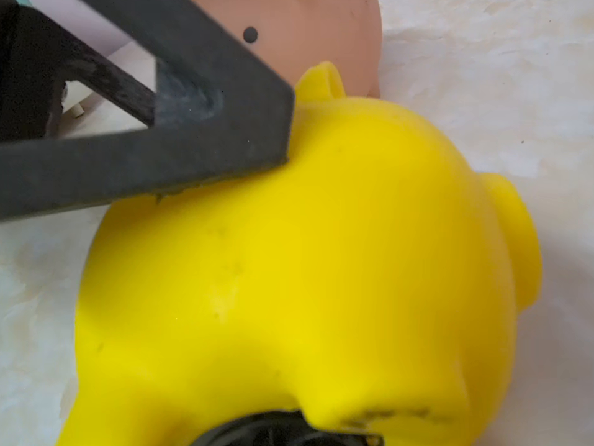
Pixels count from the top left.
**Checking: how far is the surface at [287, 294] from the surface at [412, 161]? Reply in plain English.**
About 3 centimetres.

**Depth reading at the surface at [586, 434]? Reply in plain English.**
I'd estimate 13 centimetres.

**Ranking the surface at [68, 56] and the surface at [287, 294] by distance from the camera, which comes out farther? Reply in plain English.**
Looks like the surface at [68, 56].

